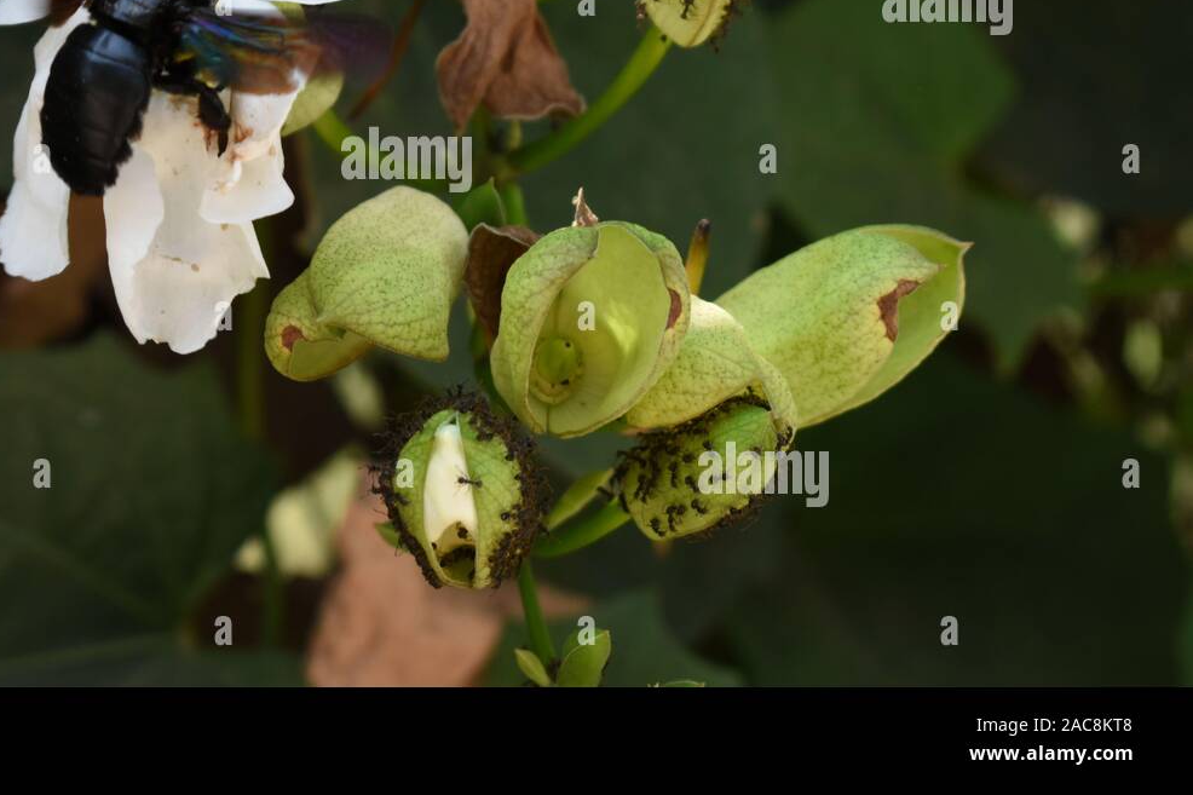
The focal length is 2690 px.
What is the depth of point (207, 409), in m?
0.426
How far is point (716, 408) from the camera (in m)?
0.279
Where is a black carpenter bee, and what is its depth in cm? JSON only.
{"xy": [161, 55], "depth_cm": 29.2}
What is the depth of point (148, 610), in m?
0.420
